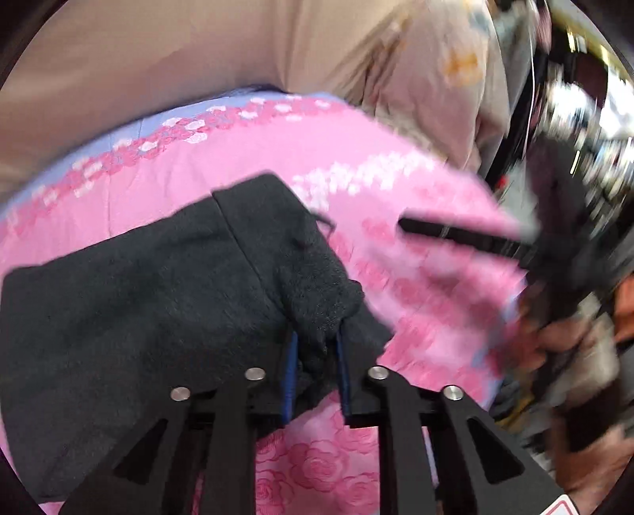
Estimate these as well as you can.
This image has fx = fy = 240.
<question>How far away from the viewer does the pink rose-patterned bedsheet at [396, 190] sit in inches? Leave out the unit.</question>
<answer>12.3</answer>
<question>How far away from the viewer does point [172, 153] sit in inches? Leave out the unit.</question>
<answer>11.1</answer>
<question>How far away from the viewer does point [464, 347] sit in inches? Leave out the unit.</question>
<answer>7.2</answer>
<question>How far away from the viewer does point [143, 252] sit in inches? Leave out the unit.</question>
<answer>5.9</answer>
